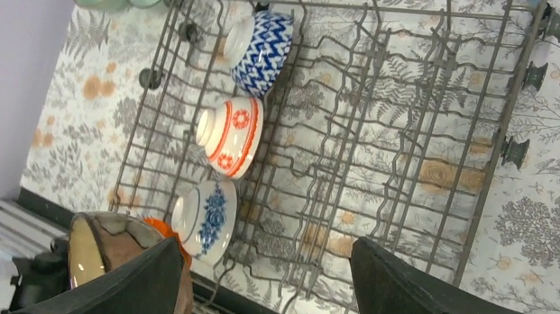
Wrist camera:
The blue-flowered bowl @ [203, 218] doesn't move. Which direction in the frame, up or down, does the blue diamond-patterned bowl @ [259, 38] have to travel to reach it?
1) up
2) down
2) down
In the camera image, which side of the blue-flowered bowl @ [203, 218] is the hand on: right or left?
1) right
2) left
1) right
